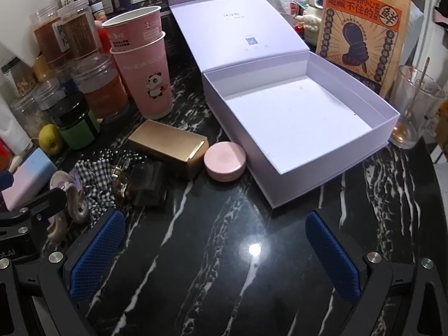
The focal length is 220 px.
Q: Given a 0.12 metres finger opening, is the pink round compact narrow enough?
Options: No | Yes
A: Yes
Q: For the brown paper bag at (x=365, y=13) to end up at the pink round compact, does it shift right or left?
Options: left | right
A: left
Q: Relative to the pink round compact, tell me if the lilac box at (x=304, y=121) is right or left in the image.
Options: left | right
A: right
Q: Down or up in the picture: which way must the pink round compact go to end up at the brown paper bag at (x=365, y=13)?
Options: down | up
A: up
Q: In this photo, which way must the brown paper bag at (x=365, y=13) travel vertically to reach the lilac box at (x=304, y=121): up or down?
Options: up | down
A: down
